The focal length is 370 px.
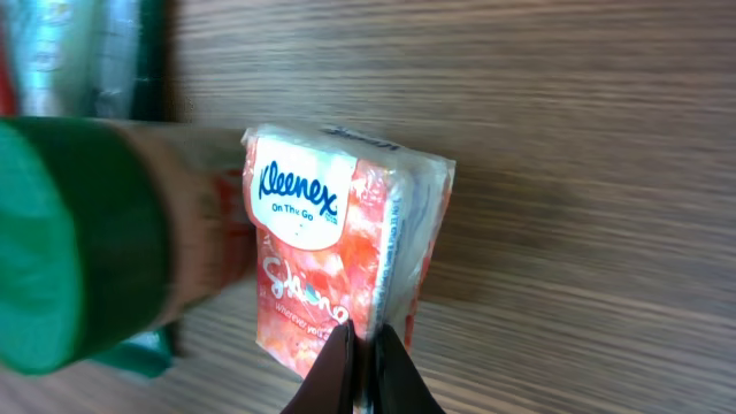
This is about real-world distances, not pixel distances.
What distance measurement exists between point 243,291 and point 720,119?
179 millimetres

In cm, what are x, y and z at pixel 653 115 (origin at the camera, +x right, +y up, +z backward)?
(8.0, 2.5, -10.2)

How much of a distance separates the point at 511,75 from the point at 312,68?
0.236 ft

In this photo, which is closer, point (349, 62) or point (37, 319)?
point (37, 319)

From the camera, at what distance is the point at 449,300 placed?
134mm

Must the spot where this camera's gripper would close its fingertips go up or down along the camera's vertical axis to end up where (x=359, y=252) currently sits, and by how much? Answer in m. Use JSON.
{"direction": "up", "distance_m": 0.024}

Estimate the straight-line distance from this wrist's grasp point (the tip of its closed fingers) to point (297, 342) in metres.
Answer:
0.025

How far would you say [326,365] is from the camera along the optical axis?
7.0cm

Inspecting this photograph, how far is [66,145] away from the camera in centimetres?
8.4

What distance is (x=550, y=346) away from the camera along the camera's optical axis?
122mm

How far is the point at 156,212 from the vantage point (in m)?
0.095

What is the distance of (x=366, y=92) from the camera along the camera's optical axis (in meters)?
0.135

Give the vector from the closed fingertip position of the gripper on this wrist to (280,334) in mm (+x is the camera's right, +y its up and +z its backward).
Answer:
(-25, -4, -18)

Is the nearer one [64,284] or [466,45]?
[64,284]

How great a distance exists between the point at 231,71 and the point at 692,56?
15.6 cm

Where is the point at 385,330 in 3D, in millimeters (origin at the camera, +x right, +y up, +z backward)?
(5, -29, -86)

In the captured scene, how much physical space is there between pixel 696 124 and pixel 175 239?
14.3cm

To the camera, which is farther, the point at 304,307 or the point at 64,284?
the point at 304,307

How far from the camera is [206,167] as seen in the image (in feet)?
0.376

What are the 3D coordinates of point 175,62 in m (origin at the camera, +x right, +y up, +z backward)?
(-0.087, 0.066, -0.170)

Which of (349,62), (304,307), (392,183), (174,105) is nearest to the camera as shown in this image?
(392,183)

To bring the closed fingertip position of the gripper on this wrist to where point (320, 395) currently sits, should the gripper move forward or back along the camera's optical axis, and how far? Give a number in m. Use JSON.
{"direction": "back", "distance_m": 0.035}

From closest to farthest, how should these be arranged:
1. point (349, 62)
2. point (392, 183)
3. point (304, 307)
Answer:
point (392, 183) → point (304, 307) → point (349, 62)

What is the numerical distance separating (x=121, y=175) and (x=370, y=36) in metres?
0.091

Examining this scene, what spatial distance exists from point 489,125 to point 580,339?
2.93 inches

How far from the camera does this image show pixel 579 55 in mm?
107

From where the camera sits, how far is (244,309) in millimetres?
175
